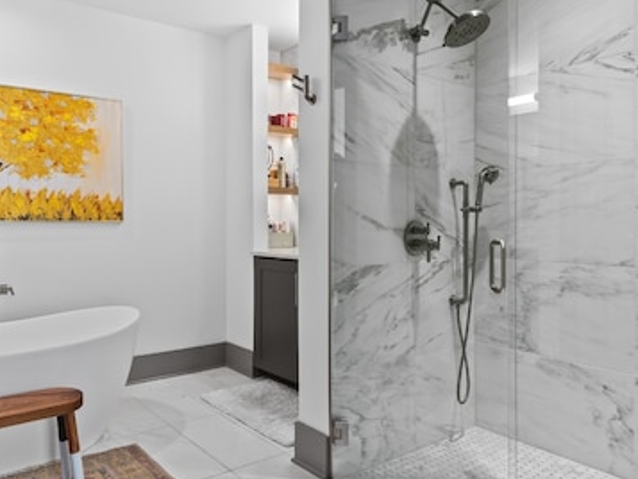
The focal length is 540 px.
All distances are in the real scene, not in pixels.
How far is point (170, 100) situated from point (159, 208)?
79 centimetres

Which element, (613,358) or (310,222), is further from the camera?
(310,222)

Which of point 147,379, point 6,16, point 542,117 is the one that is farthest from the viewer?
point 147,379

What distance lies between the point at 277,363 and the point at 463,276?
5.70 ft

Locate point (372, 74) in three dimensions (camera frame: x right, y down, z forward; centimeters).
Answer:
(23, -76, 251)

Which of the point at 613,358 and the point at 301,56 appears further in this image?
the point at 301,56

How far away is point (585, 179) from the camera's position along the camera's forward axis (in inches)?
76.7

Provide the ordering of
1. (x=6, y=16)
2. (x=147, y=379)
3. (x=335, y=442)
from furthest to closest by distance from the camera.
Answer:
(x=147, y=379) → (x=6, y=16) → (x=335, y=442)

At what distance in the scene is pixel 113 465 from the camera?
7.96ft

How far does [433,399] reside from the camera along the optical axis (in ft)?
8.39

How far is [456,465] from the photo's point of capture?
8.09ft

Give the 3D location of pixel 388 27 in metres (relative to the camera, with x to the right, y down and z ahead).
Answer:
(0.30, -0.97, 2.50)

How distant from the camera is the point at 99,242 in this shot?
3483mm

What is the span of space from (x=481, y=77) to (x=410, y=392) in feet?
4.62

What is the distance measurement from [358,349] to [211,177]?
2083 mm

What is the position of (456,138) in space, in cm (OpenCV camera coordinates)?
(57, -43, 239)

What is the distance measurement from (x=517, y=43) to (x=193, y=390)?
278cm

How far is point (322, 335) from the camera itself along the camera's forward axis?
2.49 meters

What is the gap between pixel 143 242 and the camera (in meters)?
3.71

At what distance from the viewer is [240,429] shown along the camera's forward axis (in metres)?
2.95

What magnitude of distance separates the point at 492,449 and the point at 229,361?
90.3 inches

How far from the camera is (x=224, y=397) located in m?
3.45
